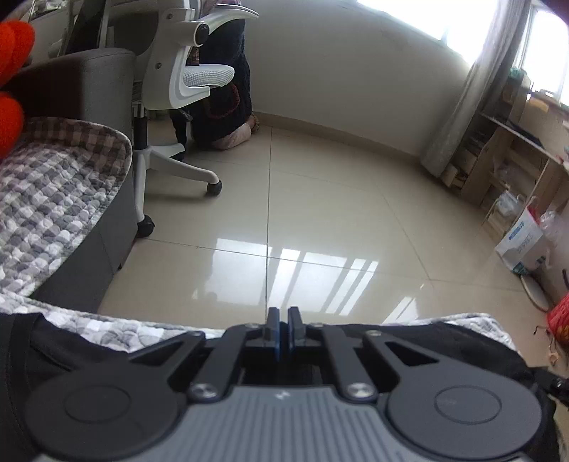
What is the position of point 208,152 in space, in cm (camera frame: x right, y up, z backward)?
(-34.1, 46.3, -115.5)

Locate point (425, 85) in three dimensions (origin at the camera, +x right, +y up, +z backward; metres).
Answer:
(1.015, 1.170, -1.404)

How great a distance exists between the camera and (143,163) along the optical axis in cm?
71.6

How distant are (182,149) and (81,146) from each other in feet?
2.522

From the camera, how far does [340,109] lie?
5.202ft

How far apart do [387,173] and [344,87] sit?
0.644 m

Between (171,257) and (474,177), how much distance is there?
1.966 meters

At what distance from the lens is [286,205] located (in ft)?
3.138

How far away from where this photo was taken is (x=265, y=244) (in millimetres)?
772

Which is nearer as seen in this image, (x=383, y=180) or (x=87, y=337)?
(x=87, y=337)

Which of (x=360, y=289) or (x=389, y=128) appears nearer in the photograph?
(x=360, y=289)

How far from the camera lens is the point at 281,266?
723 mm

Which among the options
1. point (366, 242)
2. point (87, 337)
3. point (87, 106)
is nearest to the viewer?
point (87, 337)

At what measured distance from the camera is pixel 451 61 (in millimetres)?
1241

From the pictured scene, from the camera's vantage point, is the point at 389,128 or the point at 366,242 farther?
the point at 389,128

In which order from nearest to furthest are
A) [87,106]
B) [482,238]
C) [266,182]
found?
[87,106] → [266,182] → [482,238]

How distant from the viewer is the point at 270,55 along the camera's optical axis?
4.404 feet

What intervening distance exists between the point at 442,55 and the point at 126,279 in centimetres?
219.9

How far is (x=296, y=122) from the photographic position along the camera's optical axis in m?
1.643

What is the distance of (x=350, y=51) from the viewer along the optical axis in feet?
4.300

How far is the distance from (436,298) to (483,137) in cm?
151.0

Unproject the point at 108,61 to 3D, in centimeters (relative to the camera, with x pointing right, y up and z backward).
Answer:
(-27.4, 30.2, -27.2)

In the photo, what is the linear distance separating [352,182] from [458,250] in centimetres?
61.8
